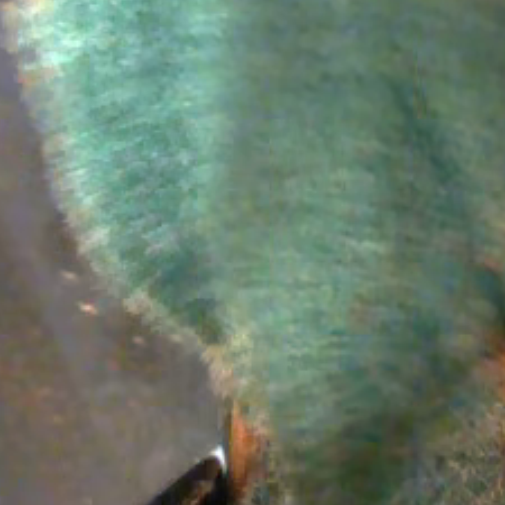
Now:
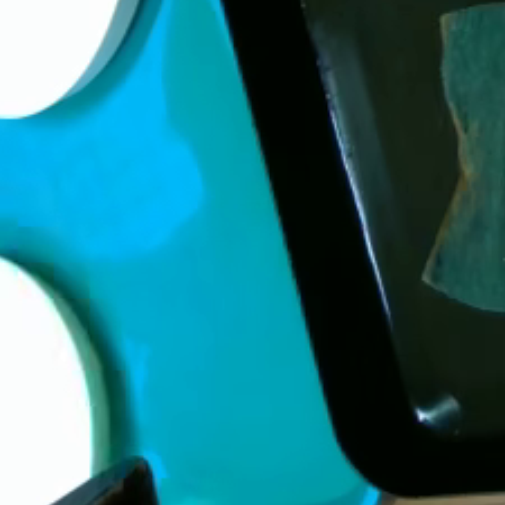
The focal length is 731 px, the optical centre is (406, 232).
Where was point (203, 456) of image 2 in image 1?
out of view
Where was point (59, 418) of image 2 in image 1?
out of view
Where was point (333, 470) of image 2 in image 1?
out of view
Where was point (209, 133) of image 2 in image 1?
out of view
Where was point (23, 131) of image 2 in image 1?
out of view
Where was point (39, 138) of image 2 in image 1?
out of view
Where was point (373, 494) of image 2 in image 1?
out of view
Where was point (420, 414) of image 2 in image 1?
out of view
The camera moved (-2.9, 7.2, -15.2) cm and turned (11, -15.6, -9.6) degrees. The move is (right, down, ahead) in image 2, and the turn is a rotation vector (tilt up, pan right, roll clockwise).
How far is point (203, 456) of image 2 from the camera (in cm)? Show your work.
In image 1: out of view, so can't triangulate
Depth: about 34.5 cm
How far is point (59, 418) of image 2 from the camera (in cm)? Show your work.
In image 1: out of view, so can't triangulate
Depth: about 38.8 cm
